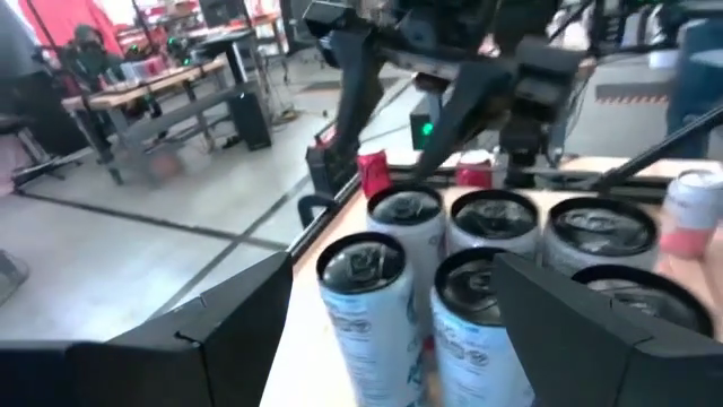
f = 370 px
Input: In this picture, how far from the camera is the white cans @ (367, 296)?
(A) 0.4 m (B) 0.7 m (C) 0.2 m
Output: (C)
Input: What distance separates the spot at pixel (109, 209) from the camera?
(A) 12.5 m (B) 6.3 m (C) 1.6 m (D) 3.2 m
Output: (D)
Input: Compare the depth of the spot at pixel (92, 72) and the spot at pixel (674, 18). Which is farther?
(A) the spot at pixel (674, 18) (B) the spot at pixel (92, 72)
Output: (B)
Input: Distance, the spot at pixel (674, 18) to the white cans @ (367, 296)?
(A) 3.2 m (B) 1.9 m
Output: (B)
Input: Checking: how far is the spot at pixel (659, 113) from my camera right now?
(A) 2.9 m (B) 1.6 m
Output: (A)
